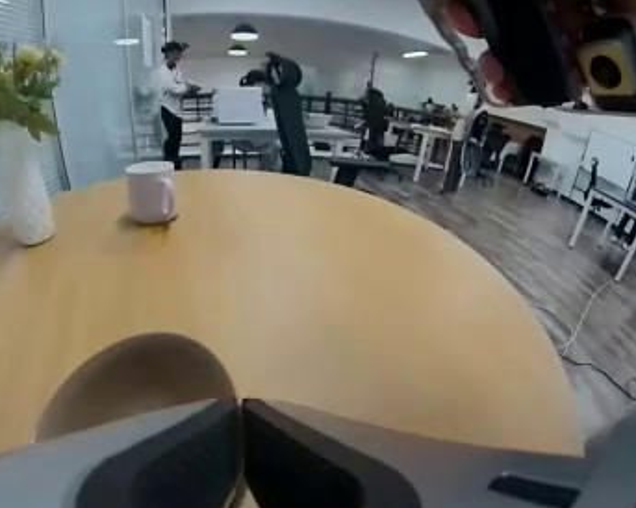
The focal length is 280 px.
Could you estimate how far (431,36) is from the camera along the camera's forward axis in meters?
3.952

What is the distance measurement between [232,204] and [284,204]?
0.343 ft

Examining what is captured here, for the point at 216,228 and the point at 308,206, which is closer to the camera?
the point at 216,228

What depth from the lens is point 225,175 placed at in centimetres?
72.5

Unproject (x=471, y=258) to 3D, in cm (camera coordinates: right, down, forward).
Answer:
(25.7, 0.6, 46.8)

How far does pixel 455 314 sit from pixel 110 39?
2104 mm

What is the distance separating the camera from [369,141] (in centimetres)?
366.7

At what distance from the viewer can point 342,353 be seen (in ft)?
0.828

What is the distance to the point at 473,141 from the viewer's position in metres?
4.030

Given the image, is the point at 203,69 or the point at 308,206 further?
the point at 203,69

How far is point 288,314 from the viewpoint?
285 mm

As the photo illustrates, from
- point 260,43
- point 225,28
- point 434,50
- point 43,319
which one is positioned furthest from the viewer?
point 434,50

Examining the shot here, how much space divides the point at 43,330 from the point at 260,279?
0.251 m

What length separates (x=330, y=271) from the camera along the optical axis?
36.8 centimetres

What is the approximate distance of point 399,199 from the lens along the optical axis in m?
3.278

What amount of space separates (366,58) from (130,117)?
4.448 metres

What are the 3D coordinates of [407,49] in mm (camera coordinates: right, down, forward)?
(1782, -3615, 4573)

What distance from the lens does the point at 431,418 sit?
208 millimetres

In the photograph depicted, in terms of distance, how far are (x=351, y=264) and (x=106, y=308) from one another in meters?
0.312

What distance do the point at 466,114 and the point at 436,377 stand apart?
14.670 ft

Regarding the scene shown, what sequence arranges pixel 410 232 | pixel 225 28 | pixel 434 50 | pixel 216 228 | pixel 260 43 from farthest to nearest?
pixel 434 50
pixel 260 43
pixel 225 28
pixel 410 232
pixel 216 228

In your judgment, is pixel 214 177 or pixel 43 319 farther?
pixel 214 177

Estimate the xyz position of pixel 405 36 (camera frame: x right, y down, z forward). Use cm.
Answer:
(155.3, -336.4, 392.8)
